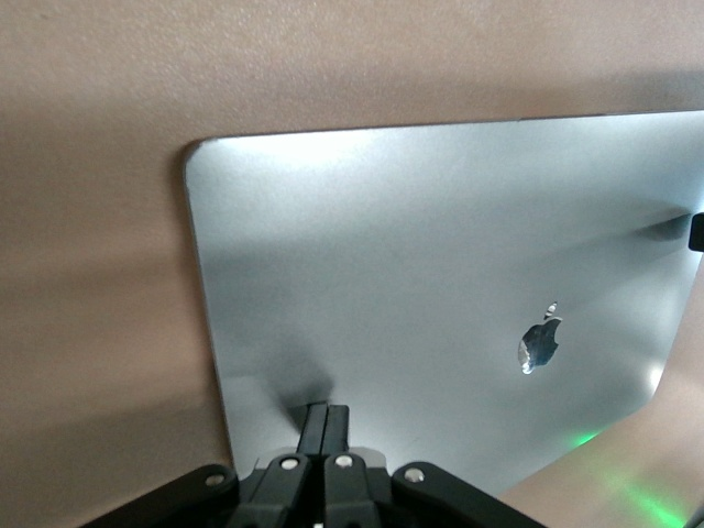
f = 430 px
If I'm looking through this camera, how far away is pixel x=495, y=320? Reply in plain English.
Pixel x=495, y=320 has a depth from the camera of 19.9 cm.
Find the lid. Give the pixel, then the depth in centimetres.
x=440, y=275, 17.2 cm
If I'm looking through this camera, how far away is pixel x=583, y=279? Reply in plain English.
The picture puts pixel x=583, y=279 at a depth of 22.4 cm.
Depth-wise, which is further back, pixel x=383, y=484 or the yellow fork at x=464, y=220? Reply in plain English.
There isn't a yellow fork in this view.
